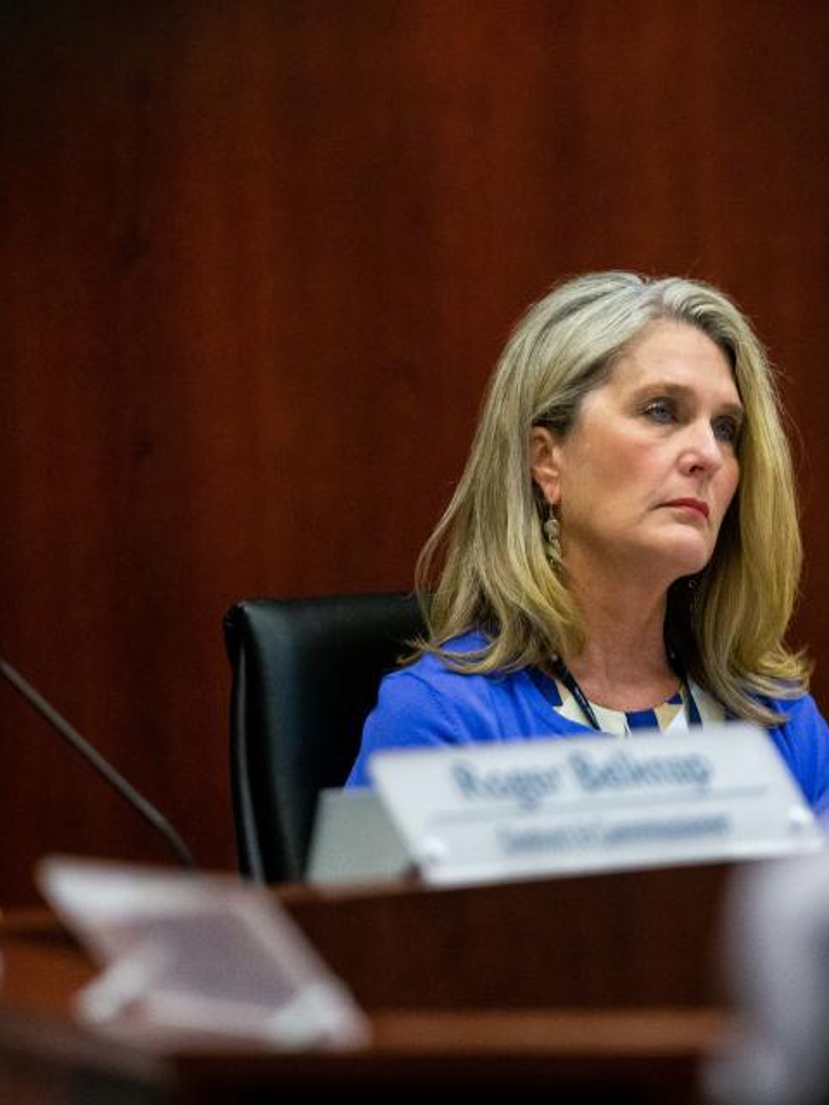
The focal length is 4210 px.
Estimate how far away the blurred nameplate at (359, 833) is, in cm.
429.7
